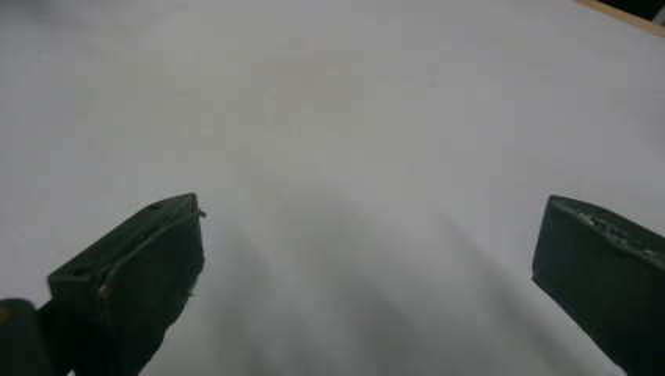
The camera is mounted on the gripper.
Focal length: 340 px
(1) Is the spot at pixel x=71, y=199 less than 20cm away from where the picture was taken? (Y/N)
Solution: Y.
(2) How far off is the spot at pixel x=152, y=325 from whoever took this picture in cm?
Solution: ~6.7cm.
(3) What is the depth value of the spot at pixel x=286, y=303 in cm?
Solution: ~12.9cm.
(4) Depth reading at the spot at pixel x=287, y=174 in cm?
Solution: ~16.9cm.
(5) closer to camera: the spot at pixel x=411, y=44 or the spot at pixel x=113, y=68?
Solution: The spot at pixel x=113, y=68.
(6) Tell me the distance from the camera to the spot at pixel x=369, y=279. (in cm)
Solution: ~13.8cm.
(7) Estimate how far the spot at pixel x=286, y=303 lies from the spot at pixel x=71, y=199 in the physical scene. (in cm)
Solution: ~10.7cm.
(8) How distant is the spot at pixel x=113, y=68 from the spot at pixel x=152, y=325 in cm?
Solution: ~20.3cm.
